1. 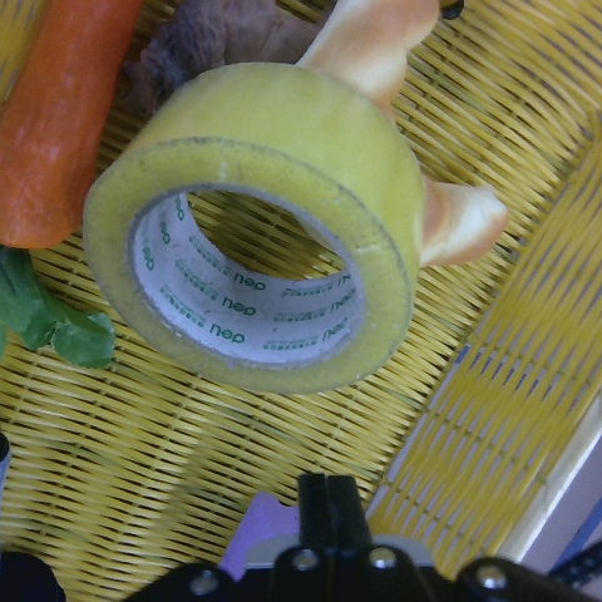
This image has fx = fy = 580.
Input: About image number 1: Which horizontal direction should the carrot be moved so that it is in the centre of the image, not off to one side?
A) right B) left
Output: A) right
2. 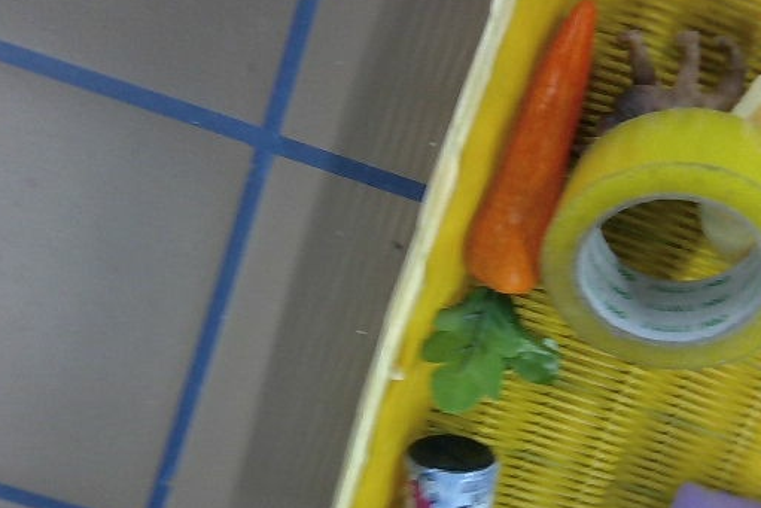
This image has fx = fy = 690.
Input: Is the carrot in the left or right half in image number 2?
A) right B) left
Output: A) right
